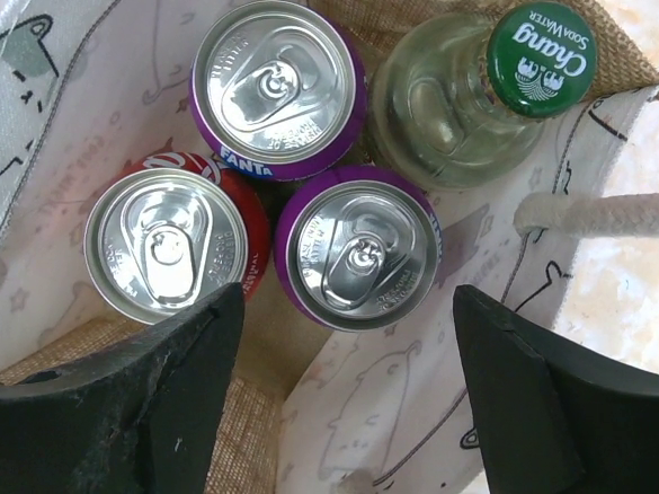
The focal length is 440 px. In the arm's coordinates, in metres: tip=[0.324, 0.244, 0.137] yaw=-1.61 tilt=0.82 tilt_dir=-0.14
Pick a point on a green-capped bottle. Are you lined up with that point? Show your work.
Green-capped bottle: at (542, 56)
Where the gripper would land if lowered vertically: (347, 283)
Gap right in the image ≈ 0.038 m
Gap up in the image ≈ 0.062 m
Image right, in the arm's axes = (cos(yaw), sin(yaw)) = (cos(-1.61), sin(-1.61)) = (-0.039, -0.999)
Image up, in the arm's axes = (-sin(yaw), cos(yaw)) = (0.999, -0.039)
Move = gap right × image right + gap up × image up = 0.038 × (-0.039, -0.999) + 0.062 × (0.999, -0.039) = (0.060, -0.040) m
Goal = tip + move = (0.324, 0.244) + (0.060, -0.040) = (0.384, 0.204) m
Distance to move = √(0.060² + (-0.040)²) = 0.072 m
Lined up (within 0.02 m)? 0.072 ≥ 0.02, so no
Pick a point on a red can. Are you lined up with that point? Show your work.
Red can: at (169, 246)
Where the gripper would land if lowered vertically: (347, 283)
Gap right in the image ≈ -0.061 m
Gap up in the image ≈ 0.014 m
Image right, in the arm's axes = (cos(yaw), sin(yaw)) = (cos(-1.61), sin(-1.61)) = (-0.039, -0.999)
Image up, in the arm's axes = (-sin(yaw), cos(yaw)) = (0.999, -0.039)
Move = gap right × image right + gap up × image up = -0.061 × (-0.039, -0.999) + 0.014 × (0.999, -0.039) = (0.016, 0.060) m
Goal = tip + move = (0.324, 0.244) + (0.016, 0.060) = (0.340, 0.304) m
Distance to move = √(0.016² + 0.060²) = 0.062 m
Lined up (within 0.02 m)? 0.062 ≥ 0.02, so no
